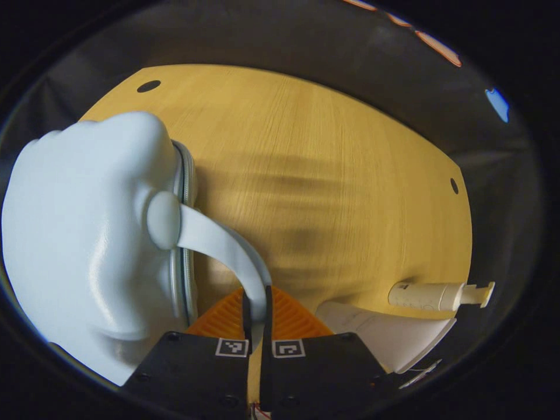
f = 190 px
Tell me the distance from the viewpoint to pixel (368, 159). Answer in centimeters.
31.4 cm
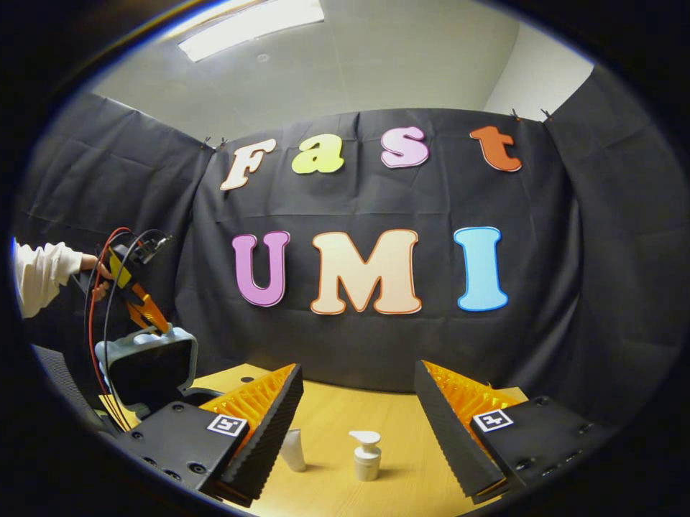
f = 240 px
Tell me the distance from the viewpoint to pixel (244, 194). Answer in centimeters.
101.5 cm
